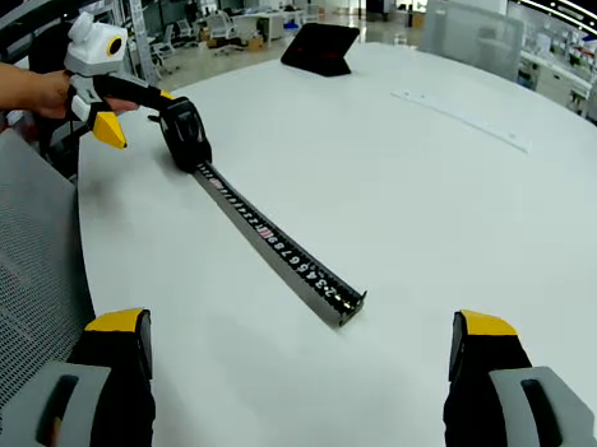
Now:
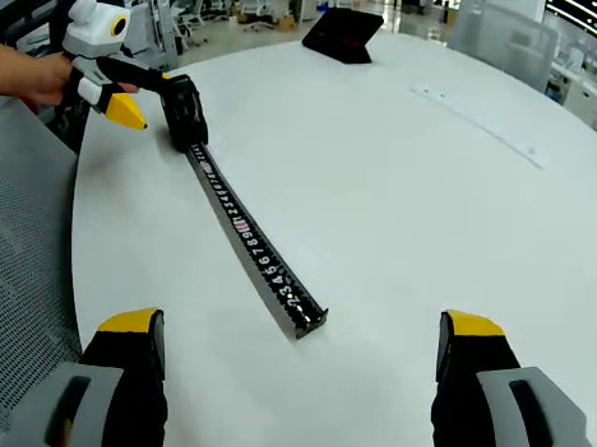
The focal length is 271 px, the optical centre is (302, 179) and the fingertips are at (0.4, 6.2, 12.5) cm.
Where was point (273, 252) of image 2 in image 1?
[301, 252]
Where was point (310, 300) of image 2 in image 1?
[346, 288]
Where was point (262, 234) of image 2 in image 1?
[287, 238]
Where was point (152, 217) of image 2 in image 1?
[168, 234]
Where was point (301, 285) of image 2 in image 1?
[335, 276]
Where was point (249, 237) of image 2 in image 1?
[275, 241]
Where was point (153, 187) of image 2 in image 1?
[164, 206]
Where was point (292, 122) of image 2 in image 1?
[290, 135]
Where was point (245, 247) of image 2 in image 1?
[274, 251]
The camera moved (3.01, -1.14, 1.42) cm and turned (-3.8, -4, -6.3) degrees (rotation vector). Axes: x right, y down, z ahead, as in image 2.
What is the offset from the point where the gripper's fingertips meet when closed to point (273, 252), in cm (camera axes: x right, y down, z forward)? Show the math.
Same point in image 1: (301, 252)
Lens distortion: small
Without the rotation = (301, 252) rotated by (3.8, 4, 6.3) degrees = (313, 234)
Shift in x = 313 - 273 = 40 px
Pixels from centre = 313 - 302 = 11 px
Depth = (focal length * move right - pixels from centre * move ahead) / shift = (271 * 3.01 - 11 * 1.42) / 40 = (815.71 - 15.62) / 40 = 800.09 / 40 = 20.0 cm
Right of the camera ≈ -2.2 cm
Down from the camera ≈ 5.6 cm
Offset = (right, down, depth) - fingertips = (-2.2, 5.6, 20.0) - (0.4, 6.2, 12.5) = (-2.6, -0.6, 7.5) cm
Between the fingers? no
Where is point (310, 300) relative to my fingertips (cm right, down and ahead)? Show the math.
Same point in image 1: (346, 288)
Lens distortion: small
Without the rotation = (346, 288) rotated by (3.8, 4, 6.3) degrees = (353, 274)
Shift in x = 353 - 310 = 43 px
Pixels from centre = 353 - 302 = 51 px
Depth = (focal length * move right - pixels from centre * move ahead) / shift = (271 * 3.01 - 51 * 1.42) / 43 = (815.71 - 72.42) / 43 = 743.29 / 43 = 17.3 cm
Right of the camera ≈ 0.5 cm
Down from the camera ≈ 8.3 cm
Offset = (right, down, depth) - fingertips = (0.5, 8.3, 17.3) - (0.4, 6.2, 12.5) = (0.1, 2.1, 4.8) cm
Between the fingers? no
